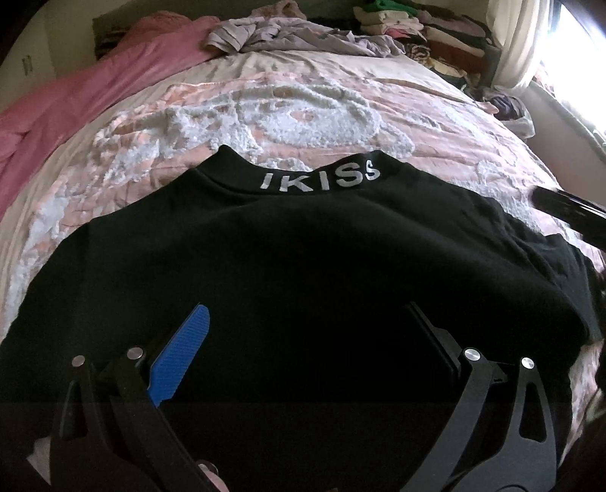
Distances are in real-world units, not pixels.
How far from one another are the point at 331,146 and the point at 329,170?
0.065 m

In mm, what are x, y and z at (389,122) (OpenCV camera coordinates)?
(113, -154, 258)

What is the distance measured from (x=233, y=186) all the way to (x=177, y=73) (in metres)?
0.639

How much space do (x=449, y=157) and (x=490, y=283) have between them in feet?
0.602

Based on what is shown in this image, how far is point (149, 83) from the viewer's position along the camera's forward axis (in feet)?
1.394

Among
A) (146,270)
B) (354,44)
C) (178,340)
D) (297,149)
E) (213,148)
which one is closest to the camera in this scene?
(178,340)

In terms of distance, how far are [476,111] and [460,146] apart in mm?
293

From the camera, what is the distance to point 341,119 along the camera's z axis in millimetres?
249

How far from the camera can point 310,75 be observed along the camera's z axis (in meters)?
0.370

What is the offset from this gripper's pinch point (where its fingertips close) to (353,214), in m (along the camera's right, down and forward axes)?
(0.033, -0.052, 0.014)

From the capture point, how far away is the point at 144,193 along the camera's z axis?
0.516ft

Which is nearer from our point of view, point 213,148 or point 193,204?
point 193,204

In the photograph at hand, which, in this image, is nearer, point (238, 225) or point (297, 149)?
point (238, 225)

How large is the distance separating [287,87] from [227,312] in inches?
12.39

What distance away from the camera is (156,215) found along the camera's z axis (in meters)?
0.139

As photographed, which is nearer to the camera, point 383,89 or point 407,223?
point 407,223

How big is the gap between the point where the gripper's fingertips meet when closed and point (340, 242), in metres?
0.040

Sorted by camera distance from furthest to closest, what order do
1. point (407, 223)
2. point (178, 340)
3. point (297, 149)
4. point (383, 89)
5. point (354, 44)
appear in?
point (354, 44)
point (383, 89)
point (297, 149)
point (407, 223)
point (178, 340)

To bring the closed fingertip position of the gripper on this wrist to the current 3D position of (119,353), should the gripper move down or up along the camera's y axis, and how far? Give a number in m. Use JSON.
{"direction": "down", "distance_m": 0.028}

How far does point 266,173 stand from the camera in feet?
0.548

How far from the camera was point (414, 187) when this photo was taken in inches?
6.52

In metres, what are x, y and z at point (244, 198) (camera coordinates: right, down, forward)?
(-0.039, -0.028, 0.151)

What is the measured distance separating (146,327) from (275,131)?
0.207 m

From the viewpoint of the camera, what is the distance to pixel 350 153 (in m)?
0.211

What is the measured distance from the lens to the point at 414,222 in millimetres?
145

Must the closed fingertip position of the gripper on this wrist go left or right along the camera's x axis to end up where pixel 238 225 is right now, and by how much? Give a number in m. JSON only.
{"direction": "left", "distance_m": 0.038}

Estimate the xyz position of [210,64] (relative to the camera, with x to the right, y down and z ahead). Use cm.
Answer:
(-26.7, -50.8, 49.0)
